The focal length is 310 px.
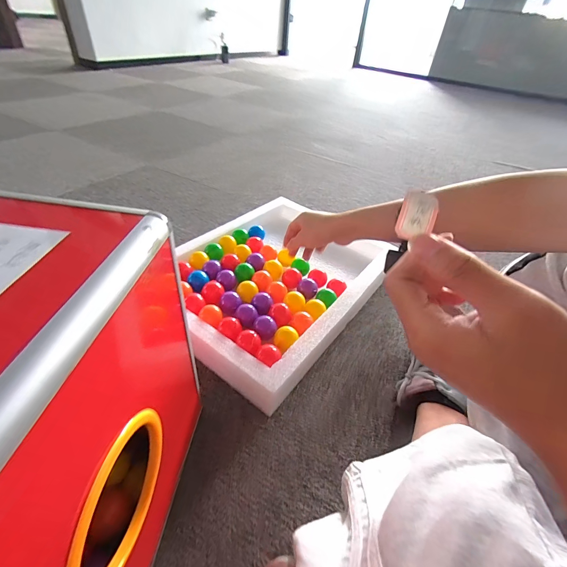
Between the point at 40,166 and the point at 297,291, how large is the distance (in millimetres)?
876

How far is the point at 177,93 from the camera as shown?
1.774 meters

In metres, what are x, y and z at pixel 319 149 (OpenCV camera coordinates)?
(0.148, -0.550, 1.279)

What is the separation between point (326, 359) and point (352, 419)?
101mm

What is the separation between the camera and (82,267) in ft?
0.621

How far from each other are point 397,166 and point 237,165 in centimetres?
62.7

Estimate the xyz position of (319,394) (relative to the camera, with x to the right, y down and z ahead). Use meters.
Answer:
(0.053, 0.164, 0.457)

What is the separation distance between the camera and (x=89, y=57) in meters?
2.014

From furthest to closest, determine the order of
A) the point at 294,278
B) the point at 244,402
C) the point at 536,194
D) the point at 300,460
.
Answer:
the point at 294,278 → the point at 244,402 → the point at 300,460 → the point at 536,194

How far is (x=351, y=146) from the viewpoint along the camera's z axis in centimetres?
136.2

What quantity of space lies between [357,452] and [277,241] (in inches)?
17.28

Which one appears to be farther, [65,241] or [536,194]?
[536,194]

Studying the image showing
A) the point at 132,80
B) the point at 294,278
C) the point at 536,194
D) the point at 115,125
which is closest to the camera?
the point at 536,194

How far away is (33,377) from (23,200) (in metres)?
0.146

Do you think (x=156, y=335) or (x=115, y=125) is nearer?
(x=156, y=335)

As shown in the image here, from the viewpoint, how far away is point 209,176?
0.972m

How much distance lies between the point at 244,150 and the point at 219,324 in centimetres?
90.9

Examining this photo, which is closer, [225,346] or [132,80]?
[225,346]

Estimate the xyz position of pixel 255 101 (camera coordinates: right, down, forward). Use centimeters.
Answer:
(-16.1, -103.1, 175.8)

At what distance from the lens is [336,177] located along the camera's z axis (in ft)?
3.579

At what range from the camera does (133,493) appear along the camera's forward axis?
0.293 m

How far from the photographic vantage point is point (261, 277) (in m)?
0.541

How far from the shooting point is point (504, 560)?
171 mm
